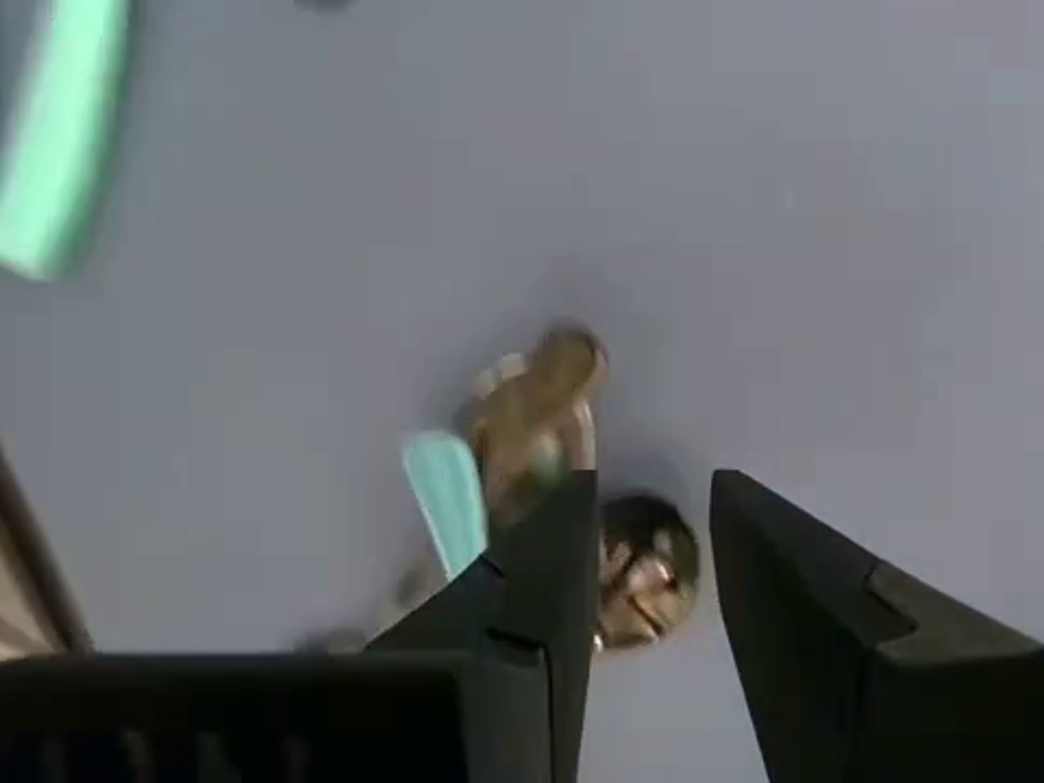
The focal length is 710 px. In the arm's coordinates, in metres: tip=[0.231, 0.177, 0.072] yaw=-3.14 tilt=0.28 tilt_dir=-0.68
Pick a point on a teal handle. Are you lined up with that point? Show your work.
Teal handle: pixel (48, 172)
Where the gripper would land: (710, 418)
Gap right in the image: about -0.166 m
Gap up in the image: about 0.060 m
Image right, in the arm's axes = (cos(yaw), sin(yaw)) = (cos(-3.14), sin(-3.14)) = (-1.000, -0.002)
Image up, in the arm's axes = (-sin(yaw), cos(yaw)) = (0.002, -1.000)
Move = gap right * image right + gap up * image up = -0.166 * (-1.000, -0.002) + 0.060 * (0.002, -1.000) = (0.166, -0.060) m
Goal = tip + move = (0.231, 0.177) + (0.166, -0.060) = (0.397, 0.117) m
Distance to move = sqrt(0.166^2 + (-0.060)^2) = 0.177 m
Lined up (within 0.02 m)? 0.177 >= 0.02, so no
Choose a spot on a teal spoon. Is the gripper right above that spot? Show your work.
Teal spoon: pixel (440, 464)
Where the gripper would land: (710, 418)
Gap right in the image: about -0.061 m
Gap up in the image: about -0.010 m
Image right, in the arm's axes = (cos(yaw), sin(yaw)) = (cos(-3.14), sin(-3.14)) = (-1.000, -0.002)
Image up, in the arm's axes = (-sin(yaw), cos(yaw)) = (0.002, -1.000)
Move = gap right * image right + gap up * image up = -0.061 * (-1.000, -0.002) + (-0.010) * (0.002, -1.000) = (0.061, 0.010) m
Goal = tip + move = (0.231, 0.177) + (0.061, 0.010) = (0.292, 0.187) m
Distance to move = sqrt(0.061^2 + 0.010^2) = 0.062 m
Lined up (within 0.02 m)? 0.062 >= 0.02, so no
